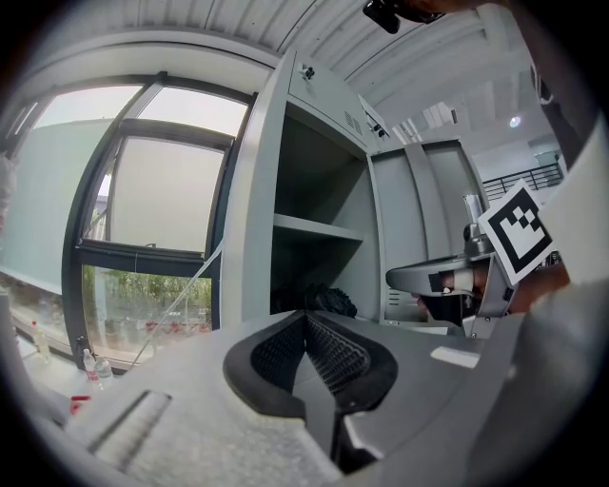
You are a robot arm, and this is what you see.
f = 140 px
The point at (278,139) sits 177 millimetres from the camera.
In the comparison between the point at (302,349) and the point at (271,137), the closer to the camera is the point at (302,349).
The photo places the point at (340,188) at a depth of 440 millimetres.
